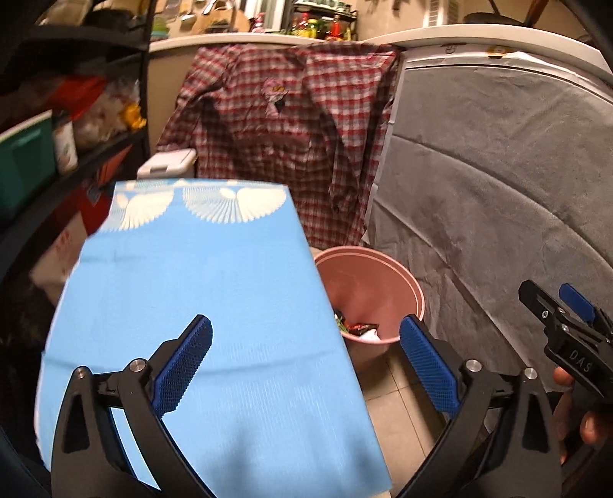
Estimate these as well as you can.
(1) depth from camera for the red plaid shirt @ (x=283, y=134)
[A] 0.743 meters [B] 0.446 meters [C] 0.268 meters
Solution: [A]
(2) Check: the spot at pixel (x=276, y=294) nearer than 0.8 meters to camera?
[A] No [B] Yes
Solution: [B]
